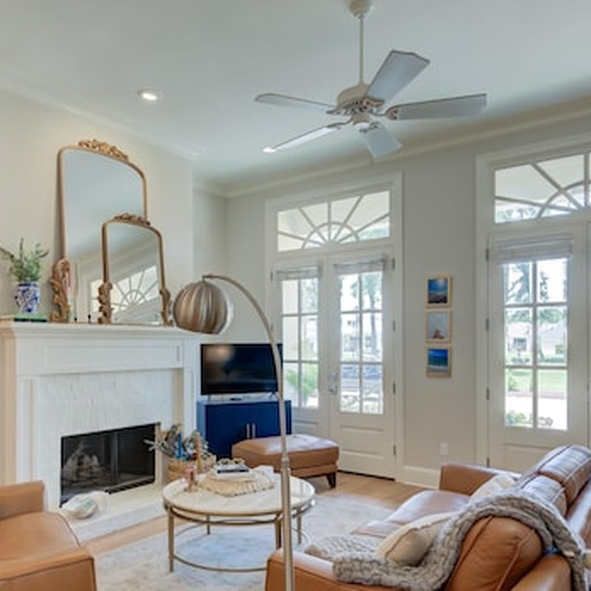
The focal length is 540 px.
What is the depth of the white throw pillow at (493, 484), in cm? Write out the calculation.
Endpoints: (470, 498), (516, 475)
True span ≈ 25.3 cm
Span in pixels = √((516 - 470)² + (498 - 475)²) = 51 px
Distance = focal length · true span / span in pixels = 540 · 25.3 / 51 = 267.9 cm
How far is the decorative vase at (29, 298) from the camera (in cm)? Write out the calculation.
Endpoints: (27, 281), (27, 315)
True span ≈ 23.4 cm
Span in pixels = 315 - 281 = 34 px
Distance = focal length · true span / span in pixels = 540 · 23.4 / 34 = 371.6 cm
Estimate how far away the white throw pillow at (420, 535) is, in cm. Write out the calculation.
Endpoints: (376, 554), (455, 513)
True span ≈ 31.0 cm
Span in pixels = √((455 - 376)² + (554 - 513)²) = 89 px
Distance = focal length · true span / span in pixels = 540 · 31.0 / 89 = 188.1 cm
